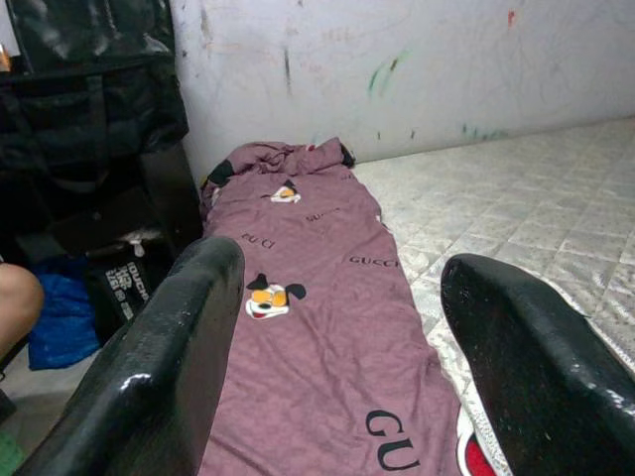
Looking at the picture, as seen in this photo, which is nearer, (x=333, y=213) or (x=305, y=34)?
(x=333, y=213)

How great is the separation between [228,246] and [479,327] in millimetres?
60

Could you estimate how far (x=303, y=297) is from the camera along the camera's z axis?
2.478 ft

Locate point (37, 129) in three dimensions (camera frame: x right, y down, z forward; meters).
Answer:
(-0.662, -0.256, 0.933)

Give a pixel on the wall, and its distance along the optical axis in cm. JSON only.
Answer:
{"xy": [397, 69], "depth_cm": 133.8}

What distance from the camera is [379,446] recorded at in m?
0.46

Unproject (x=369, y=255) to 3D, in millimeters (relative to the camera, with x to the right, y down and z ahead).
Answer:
(104, 35, 854)

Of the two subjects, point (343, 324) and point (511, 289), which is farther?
point (343, 324)

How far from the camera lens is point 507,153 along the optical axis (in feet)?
4.32

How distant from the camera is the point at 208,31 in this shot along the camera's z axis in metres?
1.23

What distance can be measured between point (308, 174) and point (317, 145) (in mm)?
179

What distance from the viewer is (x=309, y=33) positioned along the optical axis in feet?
4.15

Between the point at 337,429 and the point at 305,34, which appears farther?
the point at 305,34

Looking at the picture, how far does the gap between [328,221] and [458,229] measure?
309mm

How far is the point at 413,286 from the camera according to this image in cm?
77.4

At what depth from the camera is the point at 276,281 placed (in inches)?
32.20

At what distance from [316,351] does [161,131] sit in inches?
27.48

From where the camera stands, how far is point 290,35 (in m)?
1.26
